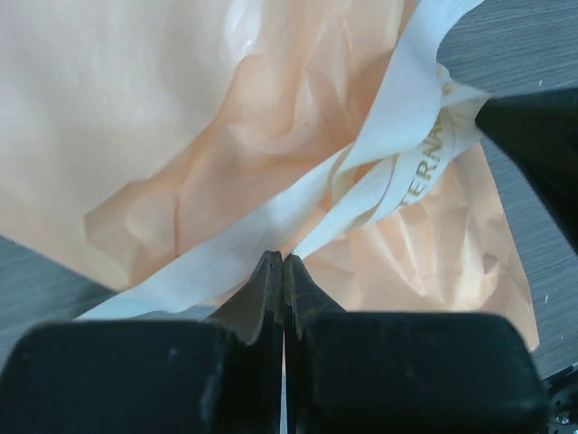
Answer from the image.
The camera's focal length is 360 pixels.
Where along the depth axis is the spot at pixel (62, 204), counting from the camera? (in centimeters) ~17.7 centimeters
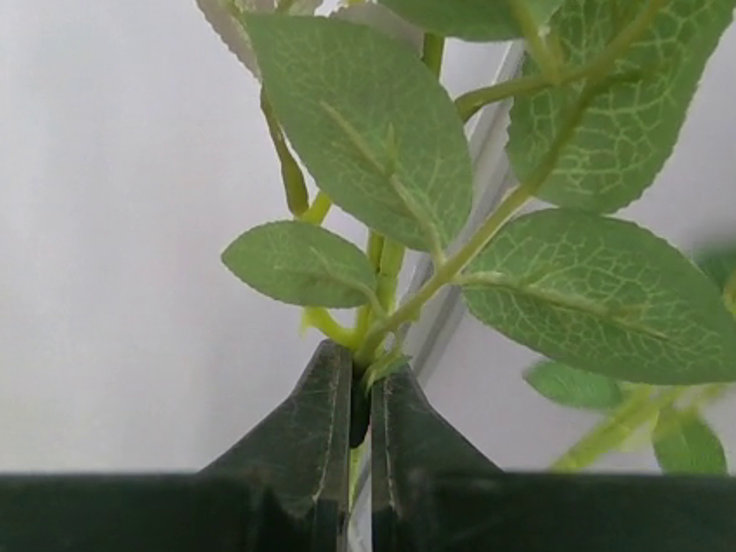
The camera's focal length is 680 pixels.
Where along the depth axis is the spot at pixel (365, 289), counting from the camera? (in centimeters) ~11.4 centimeters
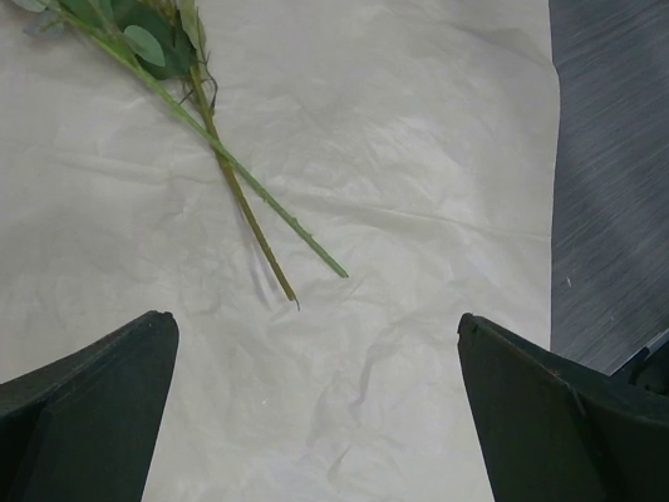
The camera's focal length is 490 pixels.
Where along the depth axis is the spot at pixel (367, 28), counting from the camera? (in centimeters) ~44.8 centimeters
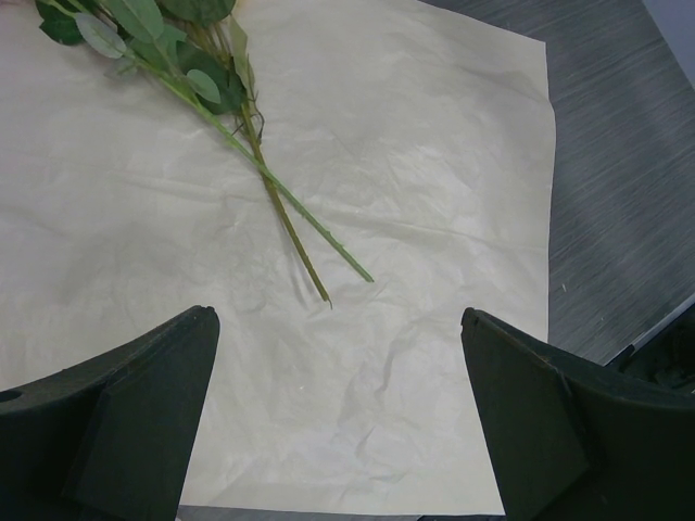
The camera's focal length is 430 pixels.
Where along the depth axis is the spot at pixel (579, 228), counting from the camera? (in centimeters) ~48.6 centimeters
